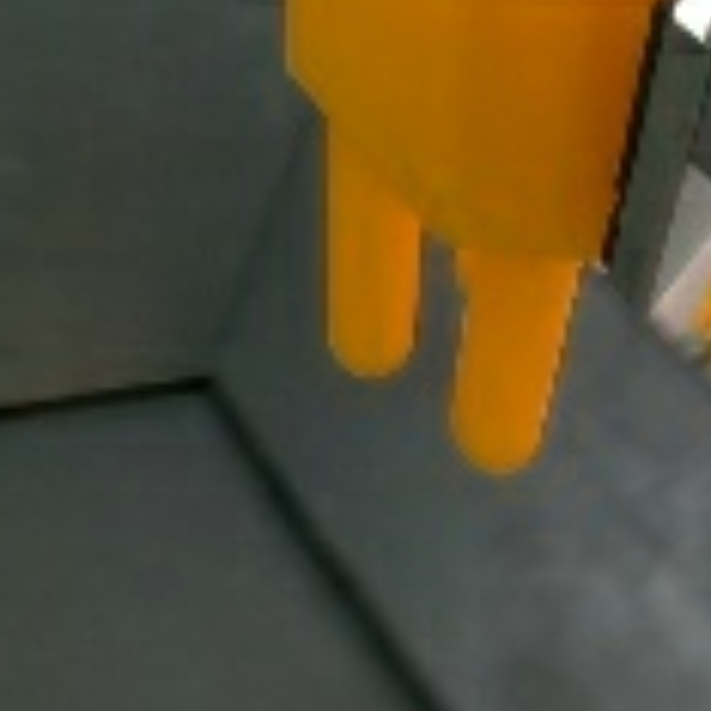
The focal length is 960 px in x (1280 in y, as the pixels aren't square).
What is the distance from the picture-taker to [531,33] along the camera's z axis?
0.116 metres

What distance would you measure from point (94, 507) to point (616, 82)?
1.333 ft

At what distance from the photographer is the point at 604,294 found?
549 millimetres

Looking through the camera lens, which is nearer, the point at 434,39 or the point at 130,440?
the point at 434,39

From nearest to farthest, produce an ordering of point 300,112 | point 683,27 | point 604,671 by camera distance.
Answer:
1. point 683,27
2. point 604,671
3. point 300,112

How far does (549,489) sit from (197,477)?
0.191 metres

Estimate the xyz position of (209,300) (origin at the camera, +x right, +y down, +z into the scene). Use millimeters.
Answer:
(-88, -26, 584)

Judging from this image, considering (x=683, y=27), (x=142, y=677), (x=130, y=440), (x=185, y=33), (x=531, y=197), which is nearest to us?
(x=683, y=27)

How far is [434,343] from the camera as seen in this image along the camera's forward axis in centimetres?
55.9

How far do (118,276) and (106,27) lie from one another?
10.6 cm

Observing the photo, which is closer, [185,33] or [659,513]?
[659,513]

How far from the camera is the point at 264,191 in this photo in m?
0.620

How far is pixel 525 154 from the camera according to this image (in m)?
0.127

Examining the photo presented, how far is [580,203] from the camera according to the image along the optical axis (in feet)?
0.430

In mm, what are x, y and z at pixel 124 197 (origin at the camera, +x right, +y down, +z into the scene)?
(-130, -68, 544)

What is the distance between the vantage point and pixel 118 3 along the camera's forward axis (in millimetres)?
544

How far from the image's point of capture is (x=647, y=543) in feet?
1.607

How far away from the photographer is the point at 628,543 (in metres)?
0.492

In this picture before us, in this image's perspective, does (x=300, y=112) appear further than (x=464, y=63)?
Yes

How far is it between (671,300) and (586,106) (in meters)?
0.491

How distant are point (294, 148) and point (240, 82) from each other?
0.053m

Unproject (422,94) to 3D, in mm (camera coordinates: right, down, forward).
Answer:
(9, -27, 127)

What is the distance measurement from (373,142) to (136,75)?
17.47 inches
